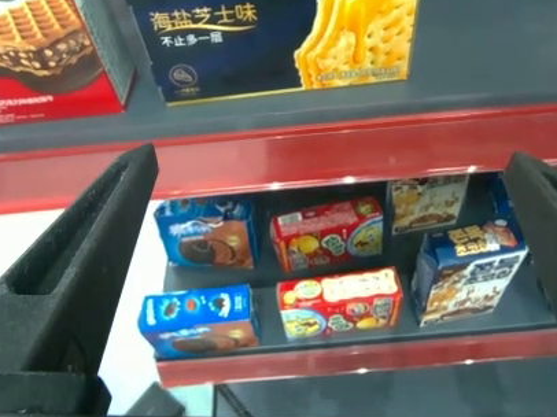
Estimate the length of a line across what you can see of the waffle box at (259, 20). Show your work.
True size ~ 15.2 cm
Endpoints: (136, 20), (415, 20)
Size in pixels = 415 - 136 = 279 px
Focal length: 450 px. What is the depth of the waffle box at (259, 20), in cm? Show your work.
Distance = focal length * true size / size in pixels = 450 * 15.2 / 279 = 24.5 cm
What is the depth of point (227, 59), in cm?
25.9
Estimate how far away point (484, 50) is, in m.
0.292
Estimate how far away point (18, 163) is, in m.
0.265
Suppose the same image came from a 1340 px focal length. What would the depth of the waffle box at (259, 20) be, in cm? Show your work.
Distance = focal length * true size / size in pixels = 1340 * 15.2 / 279 = 73.0 cm
